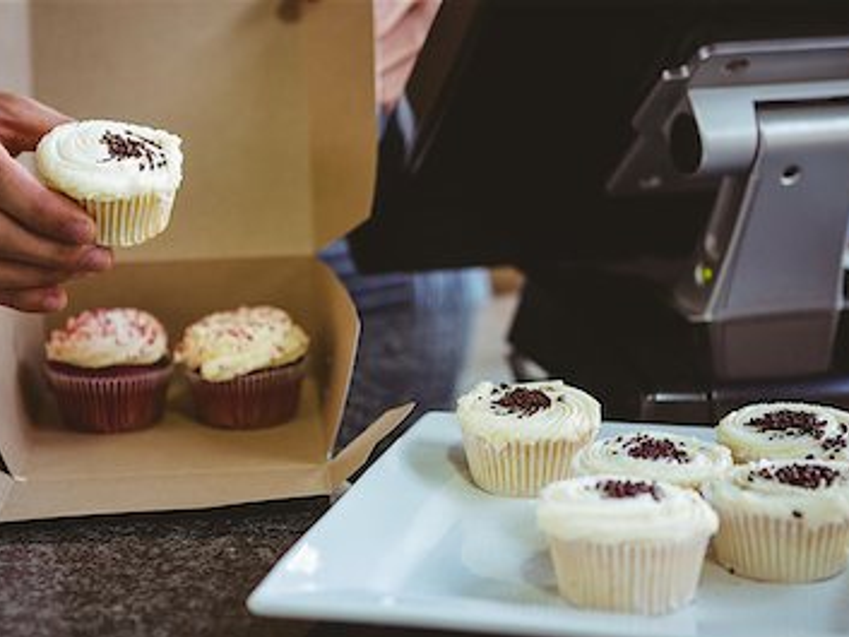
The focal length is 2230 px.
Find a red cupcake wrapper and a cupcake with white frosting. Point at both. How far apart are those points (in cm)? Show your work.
Red cupcake wrapper: pixel (109, 397), depth ≈ 119.5 cm
Cupcake with white frosting: pixel (626, 542), depth ≈ 91.7 cm
Gap across the image ≈ 25.3 cm
Depth gap = 119.5 − 91.7 = 27.8 cm
Total distance = √(gap across the image² + depth gap²) = √(25.3² + 27.8²) = 37.6 cm
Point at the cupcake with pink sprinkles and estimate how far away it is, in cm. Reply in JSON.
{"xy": [109, 368], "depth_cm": 120.7}
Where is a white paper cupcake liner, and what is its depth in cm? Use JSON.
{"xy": [785, 546], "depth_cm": 93.7}
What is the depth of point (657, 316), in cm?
122.0
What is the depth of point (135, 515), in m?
1.068
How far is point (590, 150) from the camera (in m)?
1.205
